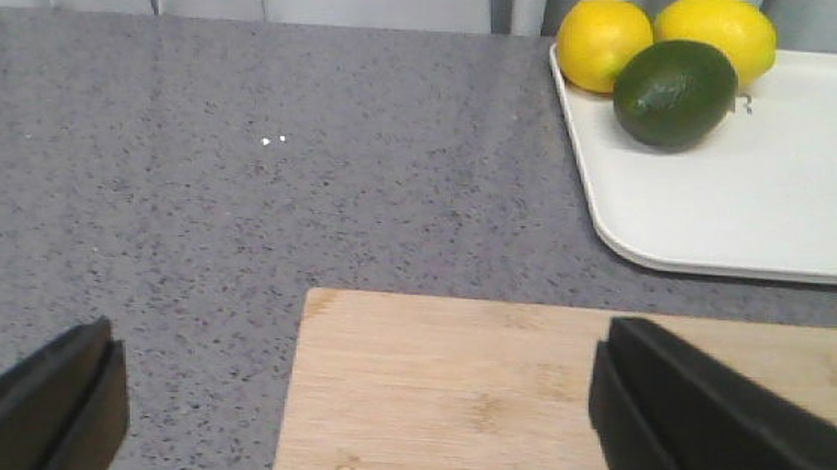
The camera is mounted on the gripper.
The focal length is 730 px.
Which way should the gripper drift, right or left, to bump into the white tray at (741,205)? -> right
Which image half, left or right, should the arm drop a lid in so it shares a side with the dark green lime? -> right
For someone behind the camera facing the same way, is the dark green lime on their right-hand side? -> yes
